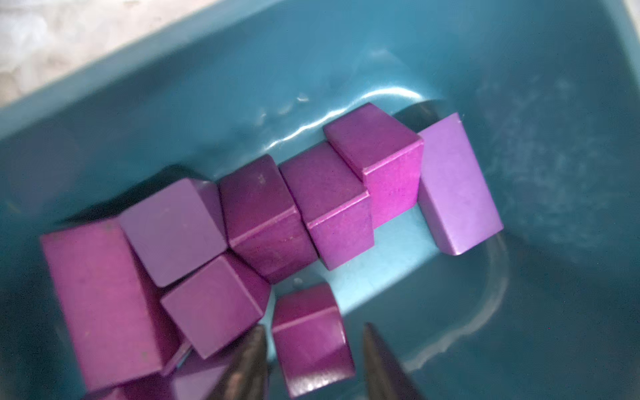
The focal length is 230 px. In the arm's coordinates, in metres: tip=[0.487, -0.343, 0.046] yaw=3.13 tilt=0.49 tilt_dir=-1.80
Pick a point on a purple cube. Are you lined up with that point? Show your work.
Purple cube: pixel (312, 350)
Going straight down, the gripper lands at: (317, 333)
Gap right in the picture ~ -0.003 m
Gap up in the picture ~ -0.003 m
Picture right, in the arm's axes = (cos(yaw), sin(yaw)) = (cos(3.13), sin(3.13)) = (-1.000, 0.012)
Picture up, in the arm's axes = (-sin(yaw), cos(yaw)) = (-0.012, -1.000)
Move = gap right * picture right + gap up * picture up = -0.003 * (-1.000, 0.012) + (-0.003) * (-0.012, -1.000) = (0.003, 0.003) m
New position = tip + move = (0.487, -0.343) + (0.003, 0.003) = (0.490, -0.340) m
Distance to move = sqrt(0.003**2 + 0.003**2) = 0.004 m
Lined up (within 0.02 m)? 0.004 < 0.02, so yes
